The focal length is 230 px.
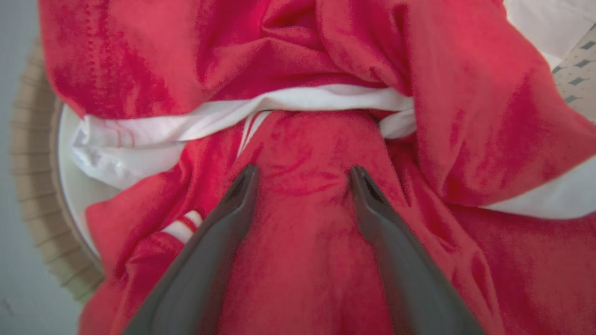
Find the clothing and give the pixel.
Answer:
(466, 93)

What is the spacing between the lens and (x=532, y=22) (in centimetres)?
15.1
